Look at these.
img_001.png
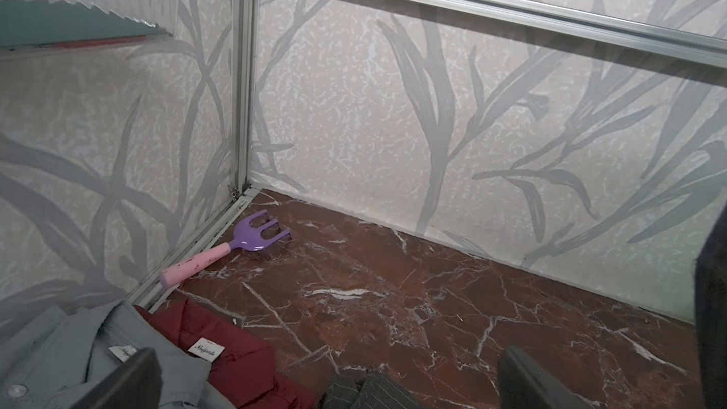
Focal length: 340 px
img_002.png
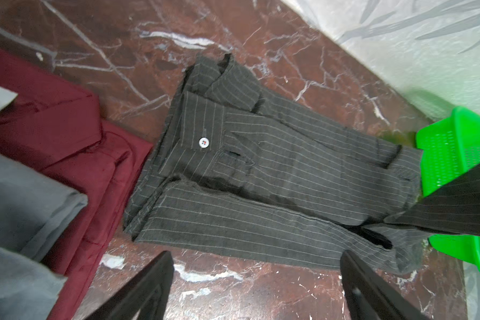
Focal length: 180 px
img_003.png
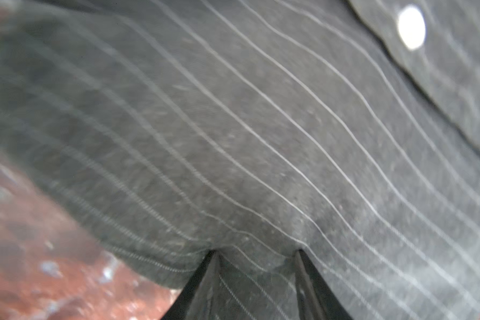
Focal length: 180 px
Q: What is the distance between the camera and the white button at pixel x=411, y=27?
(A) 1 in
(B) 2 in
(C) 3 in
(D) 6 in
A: C
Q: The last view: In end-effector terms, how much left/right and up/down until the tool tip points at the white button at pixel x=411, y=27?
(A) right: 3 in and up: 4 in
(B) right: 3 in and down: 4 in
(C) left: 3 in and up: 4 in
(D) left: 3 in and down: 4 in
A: A
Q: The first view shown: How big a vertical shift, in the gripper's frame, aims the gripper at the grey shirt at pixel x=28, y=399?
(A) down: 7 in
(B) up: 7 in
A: A
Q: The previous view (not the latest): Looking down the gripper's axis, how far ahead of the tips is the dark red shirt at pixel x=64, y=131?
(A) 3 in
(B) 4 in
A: B
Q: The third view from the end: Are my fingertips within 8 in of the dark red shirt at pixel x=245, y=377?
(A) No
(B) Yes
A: A
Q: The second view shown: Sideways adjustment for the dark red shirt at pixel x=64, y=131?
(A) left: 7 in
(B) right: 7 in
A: A
